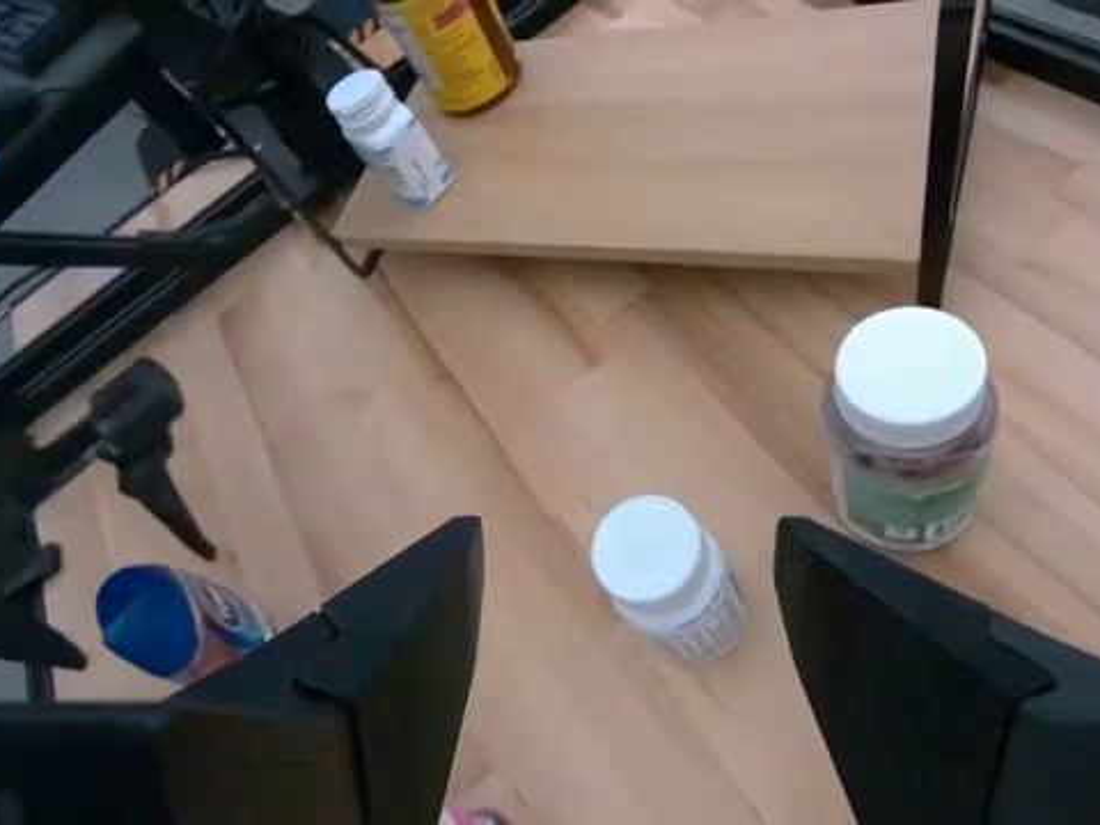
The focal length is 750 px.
**Quick check: width of the small white-capped bottle at column 381, row 127?**
4.3 cm.

